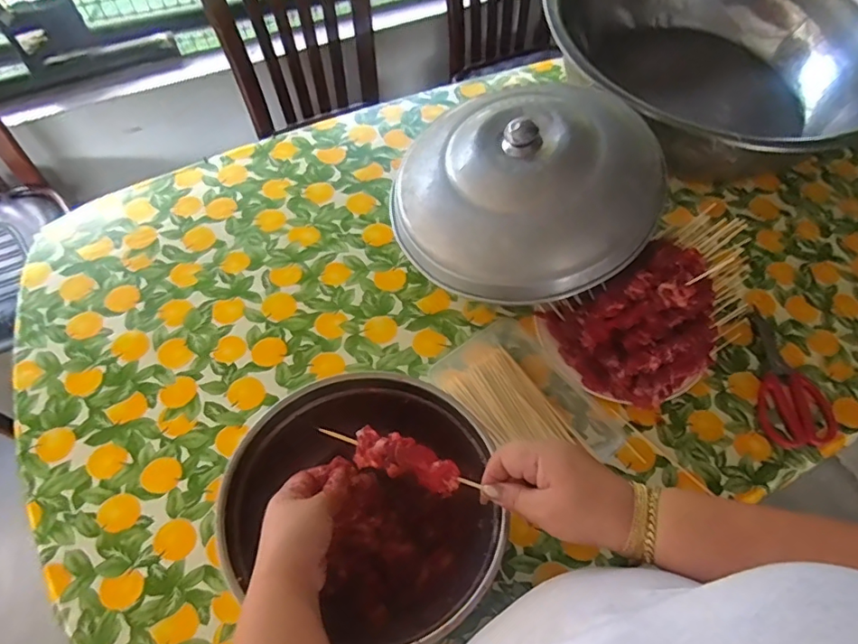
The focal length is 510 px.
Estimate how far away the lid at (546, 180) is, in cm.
67.2
